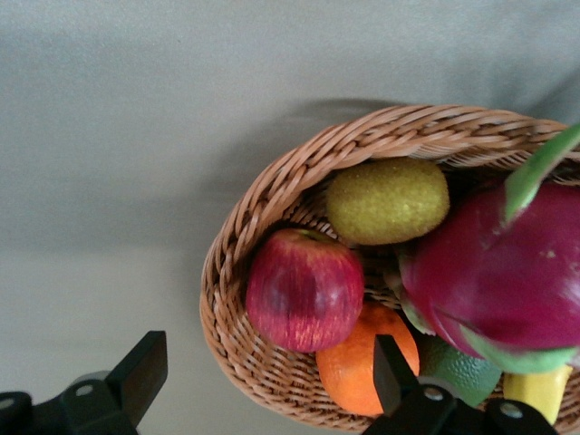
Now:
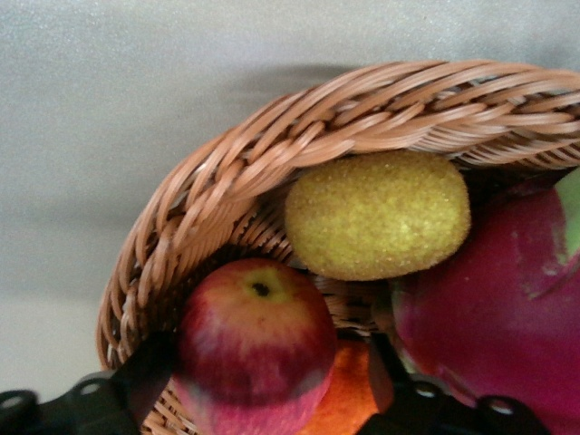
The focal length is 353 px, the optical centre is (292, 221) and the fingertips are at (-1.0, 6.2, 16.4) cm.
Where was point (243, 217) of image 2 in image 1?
[290, 206]
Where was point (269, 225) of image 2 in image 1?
[309, 212]
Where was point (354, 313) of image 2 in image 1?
[370, 280]
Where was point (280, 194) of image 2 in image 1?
[319, 188]
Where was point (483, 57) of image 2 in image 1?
[457, 96]
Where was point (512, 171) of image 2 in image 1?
[484, 171]
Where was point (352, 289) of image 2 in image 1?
[369, 262]
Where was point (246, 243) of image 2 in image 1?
[294, 224]
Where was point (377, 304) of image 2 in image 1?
[387, 270]
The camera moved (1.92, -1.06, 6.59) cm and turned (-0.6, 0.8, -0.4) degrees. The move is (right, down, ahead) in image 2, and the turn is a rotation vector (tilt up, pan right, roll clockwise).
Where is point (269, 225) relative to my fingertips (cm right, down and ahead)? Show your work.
Match in image 1: (309, 212)
Lens distortion: small
Corrected for the turn = (309, 212) rotated by (0.6, -0.8, 0.4) degrees = (304, 208)
Parallax in x = 304 − 269 = 35 px
Pixels from centre = 304 − 292 = 12 px
Depth = (focal length × move right − pixels from centre × move ahead) ÷ parallax = (353 × 1.92 − 12 × 6.59) ÷ 35 = (677.76 − 79.08) ÷ 35 = 598.68 ÷ 35 = 17.1 cm
Right of the camera = (x − centre x) × depth ÷ focal length = (269 − 292) × 17.1 ÷ 353 = -1.1 cm
Down from the camera = (y − centre y) × depth ÷ focal length = (225 − 221) × 17.1 ÷ 353 = 0.2 cm
Offset = (right, down, depth) − fingertips = (-1.1, 0.2, 17.1) − (-1.0, 6.2, 16.4) = (-0.1, -6.0, 0.7) cm
Between the fingers? no
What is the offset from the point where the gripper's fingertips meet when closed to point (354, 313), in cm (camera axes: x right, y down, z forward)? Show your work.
Match in image 1: (370, 280)
Lens distortion: small
Corrected for the turn = (370, 280) rotated by (0.6, -0.8, 0.4) degrees = (364, 277)
Parallax in y = 277 − 313 = -36 px
Pixels from centre = 277 − 221 = 56 px
Depth = (focal length × move down − pixels from centre × move ahead) ÷ parallax = (353 × (-1.06) − 56 × 6.59) ÷ (-36) = (-374.18 − 369.04) ÷ (-36) = -743.22 ÷ (-36) = 20.6 cm
Right of the camera = (x − centre x) × depth ÷ focal length = (354 − 292) × 20.6 ÷ 353 = 3.6 cm
Down from the camera = (y − centre y) × depth ÷ focal length = (313 − 221) × 20.6 ÷ 353 = 5.4 cm
Offset = (right, down, depth) − fingertips = (3.6, 5.4, 20.6) − (-1.0, 6.2, 16.4) = (4.6, -0.8, 4.2) cm
Between the fingers? no
